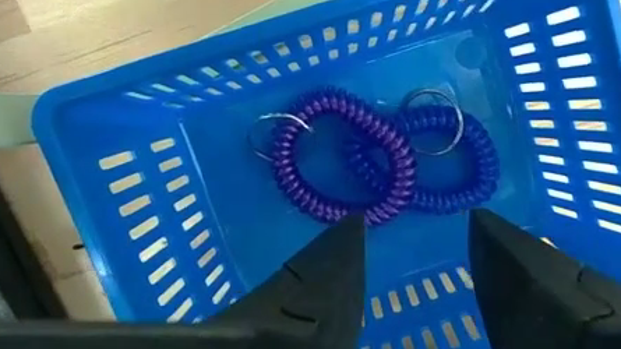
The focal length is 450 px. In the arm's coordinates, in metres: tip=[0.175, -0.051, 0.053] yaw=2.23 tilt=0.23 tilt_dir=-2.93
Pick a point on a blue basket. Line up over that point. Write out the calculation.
Blue basket: pixel (584, 101)
Spot straight below the gripper: (393, 178)
Offset right in the picture ≈ 0.055 m
Offset up in the picture ≈ 0.028 m
Picture right, in the arm's axes = (cos(yaw), sin(yaw)) = (cos(2.23), sin(2.23)) = (-0.612, 0.790)
Picture up, in the arm's axes = (-sin(yaw), cos(yaw)) = (-0.790, -0.612)
Move = offset right × picture right + offset up × picture up = 0.055 × (-0.612, 0.790) + 0.028 × (-0.790, -0.612) = (-0.056, 0.026) m
Goal = tip + move = (0.175, -0.051) + (-0.056, 0.026) = (0.119, -0.025) m
Length of the move = √((-0.056)² + 0.026²) = 0.062 m
Lined up to begin with (within 0.02 m)? 0.062 ≥ 0.02, so no
